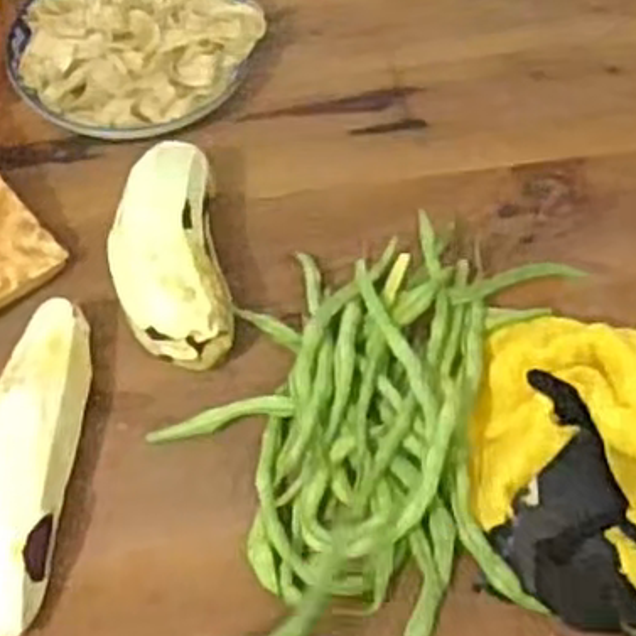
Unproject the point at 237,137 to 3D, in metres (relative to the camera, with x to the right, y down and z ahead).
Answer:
(-0.055, -0.122, 0.737)

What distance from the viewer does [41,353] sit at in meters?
0.619

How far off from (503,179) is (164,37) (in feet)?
0.821

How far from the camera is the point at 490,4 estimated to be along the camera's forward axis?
2.631ft

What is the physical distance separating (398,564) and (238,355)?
15.3 centimetres

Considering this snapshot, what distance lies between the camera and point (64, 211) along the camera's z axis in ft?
2.399

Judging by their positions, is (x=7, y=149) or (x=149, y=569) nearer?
(x=149, y=569)

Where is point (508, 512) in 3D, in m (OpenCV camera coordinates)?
(0.099, 0.101, 0.599)

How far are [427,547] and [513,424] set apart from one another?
0.088m

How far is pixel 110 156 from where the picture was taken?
756 millimetres

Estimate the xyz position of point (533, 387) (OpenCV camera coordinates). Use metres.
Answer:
(0.119, 0.037, 0.625)

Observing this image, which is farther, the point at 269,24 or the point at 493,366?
the point at 269,24

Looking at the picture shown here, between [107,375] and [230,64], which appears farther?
[230,64]

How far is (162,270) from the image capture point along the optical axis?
63.4 cm

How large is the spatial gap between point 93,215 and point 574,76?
1.135 feet

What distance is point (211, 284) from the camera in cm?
63.6

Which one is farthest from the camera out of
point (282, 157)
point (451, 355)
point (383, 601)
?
point (282, 157)

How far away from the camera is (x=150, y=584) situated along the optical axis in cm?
60.2

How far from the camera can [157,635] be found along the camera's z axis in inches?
23.19

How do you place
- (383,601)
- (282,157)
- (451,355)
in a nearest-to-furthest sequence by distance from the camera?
(383,601) < (451,355) < (282,157)

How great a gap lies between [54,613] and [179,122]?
328 mm

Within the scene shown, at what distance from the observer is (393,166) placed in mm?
744

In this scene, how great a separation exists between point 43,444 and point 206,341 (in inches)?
4.16
